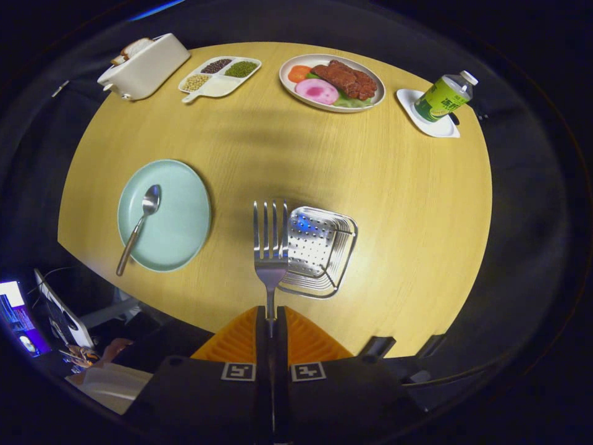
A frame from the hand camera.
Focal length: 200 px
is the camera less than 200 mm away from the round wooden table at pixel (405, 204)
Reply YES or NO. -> NO
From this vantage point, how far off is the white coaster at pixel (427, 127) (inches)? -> It's roughly 11.8 in from the lens.
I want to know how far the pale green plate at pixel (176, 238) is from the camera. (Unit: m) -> About 0.301 m.
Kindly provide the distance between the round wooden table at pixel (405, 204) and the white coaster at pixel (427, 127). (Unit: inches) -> My estimate is 7.9 in.
